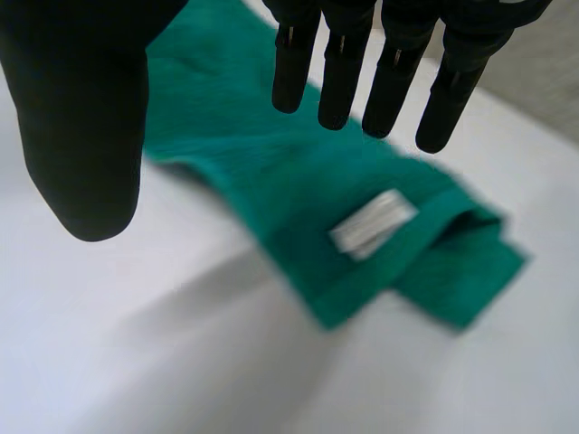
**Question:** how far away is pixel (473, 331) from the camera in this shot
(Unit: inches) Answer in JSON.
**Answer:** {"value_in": 9.2}

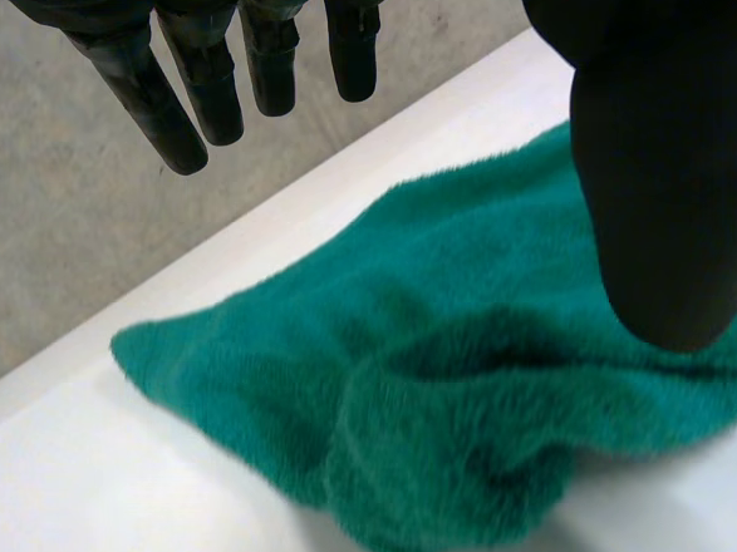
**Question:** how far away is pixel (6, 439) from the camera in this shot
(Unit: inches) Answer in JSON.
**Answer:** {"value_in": 16.3}

